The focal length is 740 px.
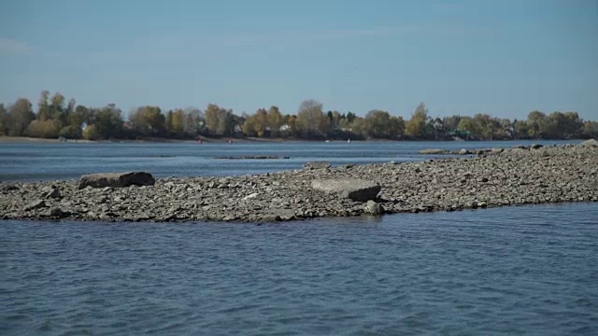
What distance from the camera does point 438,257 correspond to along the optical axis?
17297 mm

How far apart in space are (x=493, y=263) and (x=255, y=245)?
5981 mm

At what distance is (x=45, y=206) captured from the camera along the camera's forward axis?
25.8 m

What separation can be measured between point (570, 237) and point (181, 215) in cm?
1187

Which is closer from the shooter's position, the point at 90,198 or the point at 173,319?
the point at 173,319

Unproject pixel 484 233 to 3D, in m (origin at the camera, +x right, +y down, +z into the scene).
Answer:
(5.23, 1.86, 20.80)

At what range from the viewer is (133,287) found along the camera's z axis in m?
14.2

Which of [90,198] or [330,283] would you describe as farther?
[90,198]

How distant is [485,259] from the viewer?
1706 cm

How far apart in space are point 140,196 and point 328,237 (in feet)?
35.8

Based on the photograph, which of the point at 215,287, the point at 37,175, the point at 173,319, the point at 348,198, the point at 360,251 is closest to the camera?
the point at 173,319

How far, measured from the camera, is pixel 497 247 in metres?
18.6

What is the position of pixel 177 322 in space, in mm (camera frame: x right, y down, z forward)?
(-1936, 2474, 11805)

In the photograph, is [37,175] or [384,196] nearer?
[384,196]

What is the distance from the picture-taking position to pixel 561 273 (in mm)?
15297

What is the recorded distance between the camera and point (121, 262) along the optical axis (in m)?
16.8

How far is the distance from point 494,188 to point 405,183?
3.98m

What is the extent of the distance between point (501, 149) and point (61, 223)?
6155 cm

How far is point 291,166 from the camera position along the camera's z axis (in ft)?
216

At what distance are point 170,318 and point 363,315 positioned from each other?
3180 mm

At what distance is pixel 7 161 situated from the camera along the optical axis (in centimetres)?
7919

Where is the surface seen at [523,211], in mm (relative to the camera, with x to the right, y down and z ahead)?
(7914, 1530, 25984)

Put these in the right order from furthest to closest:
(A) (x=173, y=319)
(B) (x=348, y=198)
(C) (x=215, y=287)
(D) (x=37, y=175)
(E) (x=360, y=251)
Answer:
(D) (x=37, y=175)
(B) (x=348, y=198)
(E) (x=360, y=251)
(C) (x=215, y=287)
(A) (x=173, y=319)
